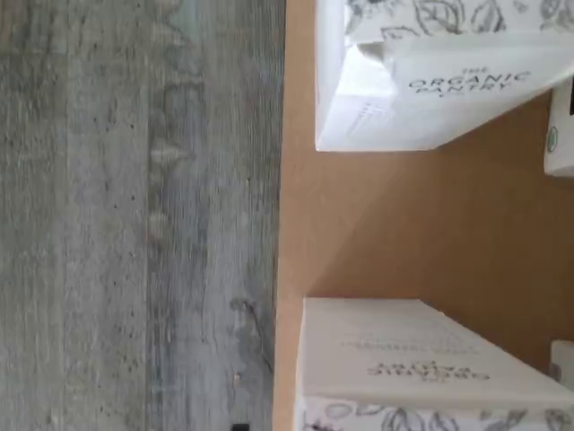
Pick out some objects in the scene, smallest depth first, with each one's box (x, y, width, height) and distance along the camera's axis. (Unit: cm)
1. white carton box: [316, 0, 258, 151], 13.1 cm
2. white carton box: [295, 299, 279, 132], 14.6 cm
3. brown cardboard sheet: [274, 0, 300, 431], 30.0 cm

